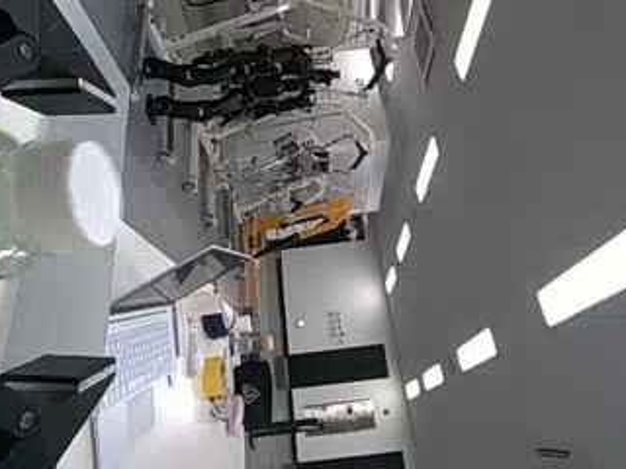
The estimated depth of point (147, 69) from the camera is 2.83 m.
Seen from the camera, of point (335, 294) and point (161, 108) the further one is point (335, 294).
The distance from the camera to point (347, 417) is 7.18 m.
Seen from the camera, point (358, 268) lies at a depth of 7.74 m.
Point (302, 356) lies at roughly 7.31 m from the camera.
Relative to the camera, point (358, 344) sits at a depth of 7.41 m.
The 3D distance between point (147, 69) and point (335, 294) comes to 5.43 m.
